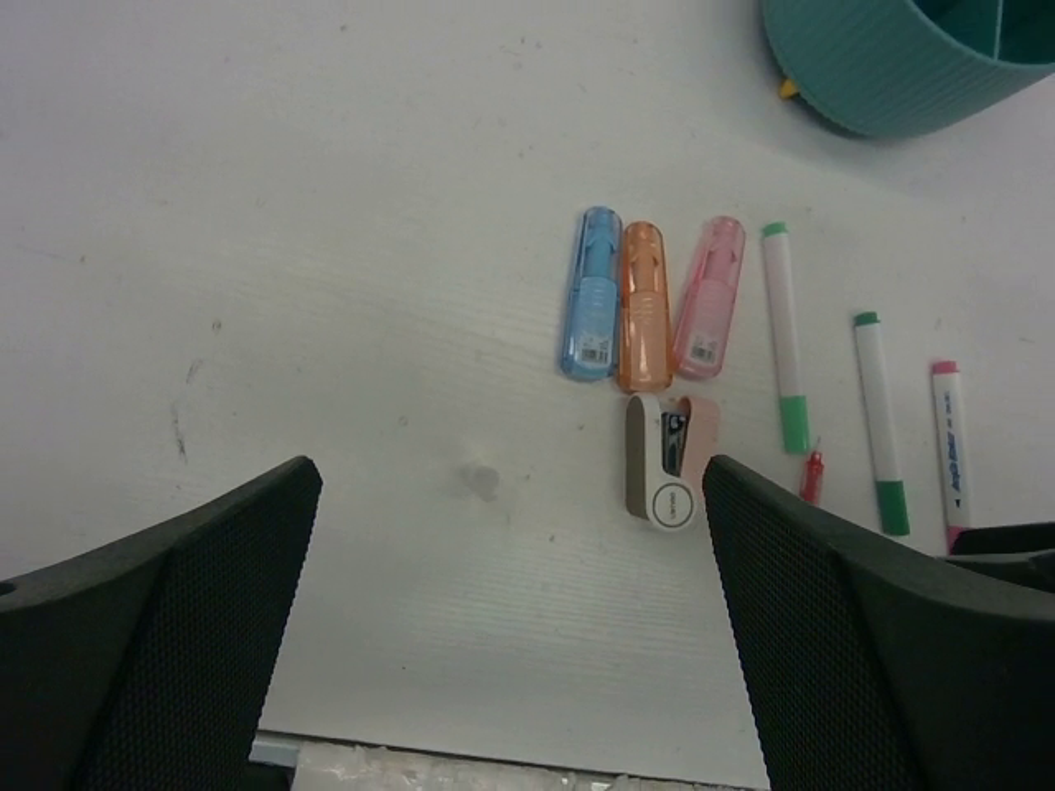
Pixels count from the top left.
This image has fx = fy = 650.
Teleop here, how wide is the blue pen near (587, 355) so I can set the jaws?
2.3 cm
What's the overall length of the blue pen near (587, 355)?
8.5 cm
